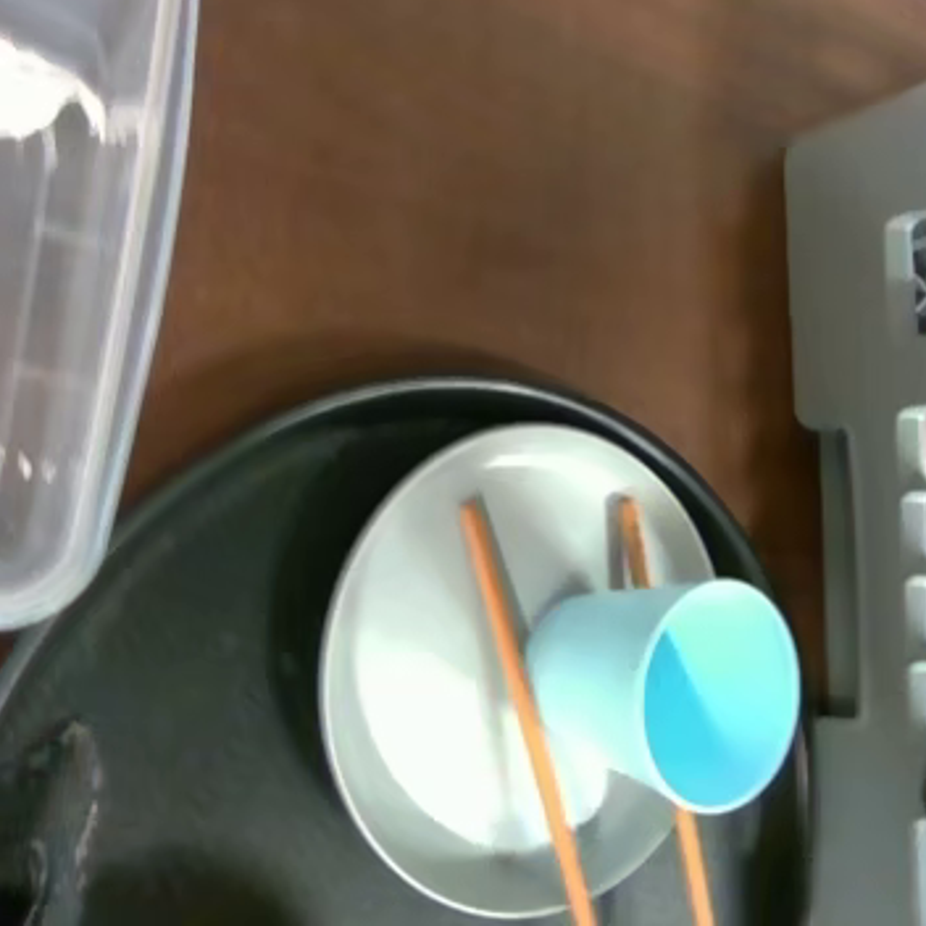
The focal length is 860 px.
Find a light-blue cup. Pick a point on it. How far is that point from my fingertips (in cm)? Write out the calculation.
Where the fingertips would meet: pixel (511, 757), depth: about 9.5 cm
Light-blue cup: pixel (685, 701), depth: about 32.8 cm
Ahead = object depth - fingertip depth = 32.8 - 9.5 = 23.3 cm
Right of the fingertips: about 6.4 cm
Down from the fingertips: about 6.1 cm
Total distance = sqrt(ahead^2 + right^2 + down^2) = sqrt(23.3^2 + 6.4^2 + 6.1^2) = 24.9 cm
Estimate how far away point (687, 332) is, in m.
0.429
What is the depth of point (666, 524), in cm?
38.2
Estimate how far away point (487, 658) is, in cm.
34.3
